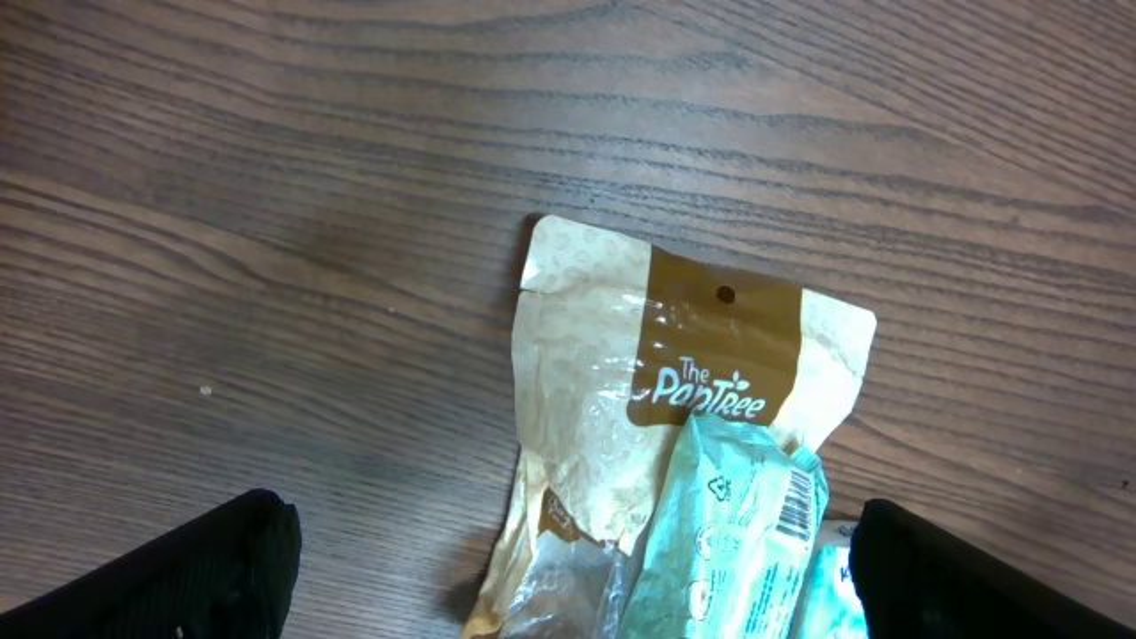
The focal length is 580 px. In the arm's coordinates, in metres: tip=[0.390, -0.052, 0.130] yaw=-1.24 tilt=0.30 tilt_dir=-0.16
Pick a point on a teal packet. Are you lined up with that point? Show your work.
Teal packet: pixel (742, 503)
Where the gripper would land: (522, 360)
Offset right in the image ≈ 0.075 m
Offset up in the image ≈ -0.049 m
Image right, in the arm's axes = (cos(yaw), sin(yaw)) = (cos(-1.24), sin(-1.24)) = (0.325, -0.946)
Image up, in the arm's axes = (-sin(yaw), cos(yaw)) = (0.946, 0.325)
Move = offset right · image right + offset up · image up = 0.075 · (0.325, -0.946) + (-0.049) · (0.946, 0.325) = (-0.022, -0.087) m
Goal = tip + move = (0.390, -0.052) + (-0.022, -0.087) = (0.368, -0.139) m
Distance to move = √((-0.022)² + (-0.087)²) = 0.090 m
Lined up (within 0.02 m)? 0.090 ≥ 0.02, so no
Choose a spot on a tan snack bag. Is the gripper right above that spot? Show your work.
Tan snack bag: pixel (661, 338)
Where the gripper would land: (522, 360)
Offset right in the image ≈ 0.047 m
Offset up in the image ≈ 0.008 m
Image right, in the arm's axes = (cos(yaw), sin(yaw)) = (cos(-1.24), sin(-1.24)) = (0.325, -0.946)
Image up, in the arm's axes = (-sin(yaw), cos(yaw)) = (0.946, 0.325)
Move = offset right · image right + offset up · image up = 0.047 · (0.325, -0.946) + 0.008 · (0.946, 0.325) = (0.023, -0.042) m
Goal = tip + move = (0.390, -0.052) + (0.023, -0.042) = (0.413, -0.094) m
Distance to move = √(0.023² + (-0.042)²) = 0.048 m
Lined up (within 0.02 m)? 0.048 ≥ 0.02, so no
